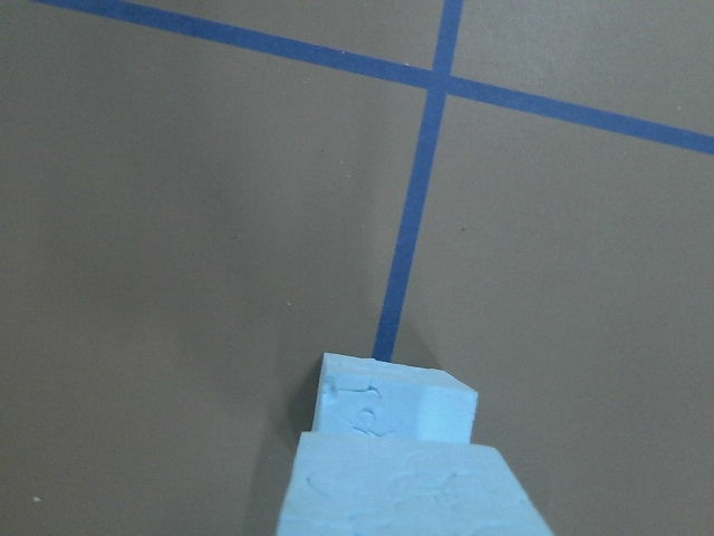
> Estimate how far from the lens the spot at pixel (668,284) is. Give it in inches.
The depth is 10.6 inches.
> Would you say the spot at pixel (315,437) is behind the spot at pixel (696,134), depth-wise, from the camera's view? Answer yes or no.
no
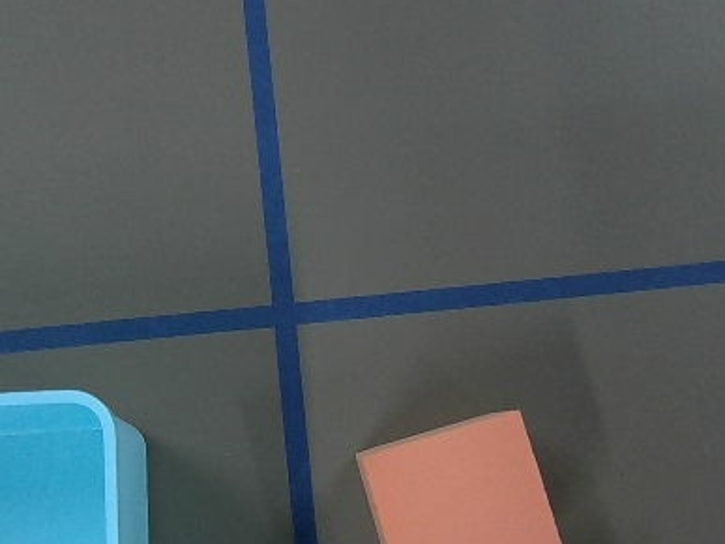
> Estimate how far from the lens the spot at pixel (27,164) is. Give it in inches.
The depth is 15.5 inches.
